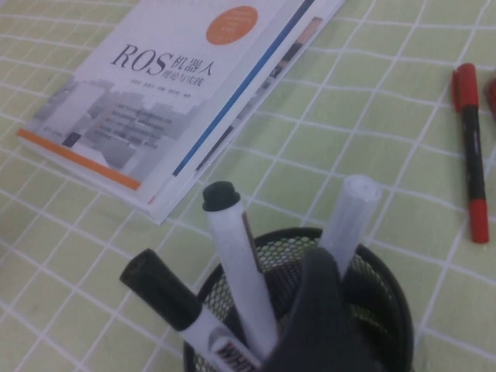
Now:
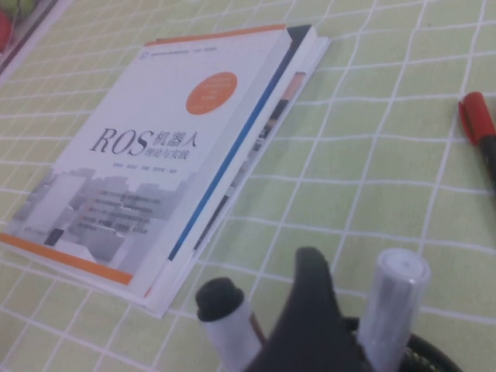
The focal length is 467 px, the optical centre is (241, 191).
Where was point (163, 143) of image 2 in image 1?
[180, 68]
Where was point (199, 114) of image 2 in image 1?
[217, 44]
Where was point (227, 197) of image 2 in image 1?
[232, 127]
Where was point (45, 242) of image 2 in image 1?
[63, 143]
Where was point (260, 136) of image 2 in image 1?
[271, 75]
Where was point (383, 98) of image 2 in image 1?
[389, 56]
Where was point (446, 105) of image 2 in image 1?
[442, 72]
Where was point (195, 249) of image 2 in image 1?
[197, 170]
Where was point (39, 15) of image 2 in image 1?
out of view
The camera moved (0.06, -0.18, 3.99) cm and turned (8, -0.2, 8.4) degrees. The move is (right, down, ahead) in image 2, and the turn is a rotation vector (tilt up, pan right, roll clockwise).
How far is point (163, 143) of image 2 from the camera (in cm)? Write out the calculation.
Same point in image 1: (180, 68)
Lens distortion: small
Without the rotation = (180, 68) rotated by (-8, 0.2, -8.4) degrees = (171, 145)
Disparity in x = 171 - 163 = 8 px, too small to triangulate
Depth ~ 39.1 cm
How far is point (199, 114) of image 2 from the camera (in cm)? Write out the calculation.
Same point in image 1: (217, 44)
Lens distortion: small
Without the rotation = (217, 44) rotated by (-8, 0.2, -8.4) degrees = (204, 118)
Disparity in x = 204 - 199 = 5 px, too small to triangulate
Depth ~ 39.2 cm
